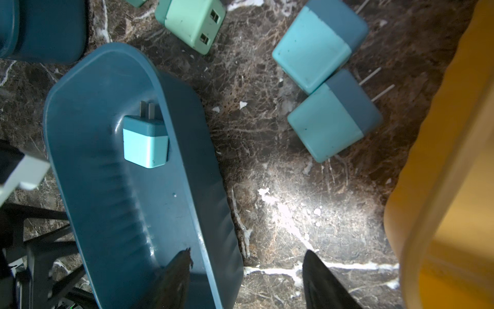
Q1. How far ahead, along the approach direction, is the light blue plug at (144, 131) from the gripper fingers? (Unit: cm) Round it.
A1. 10 centimetres

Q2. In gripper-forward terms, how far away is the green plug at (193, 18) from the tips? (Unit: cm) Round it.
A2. 11 centimetres

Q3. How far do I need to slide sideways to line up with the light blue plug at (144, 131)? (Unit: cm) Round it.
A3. left: 10 centimetres

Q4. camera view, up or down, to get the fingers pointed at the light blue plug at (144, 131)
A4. up

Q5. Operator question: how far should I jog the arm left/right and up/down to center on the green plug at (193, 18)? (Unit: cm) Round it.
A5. left: 4 centimetres, then up: 12 centimetres

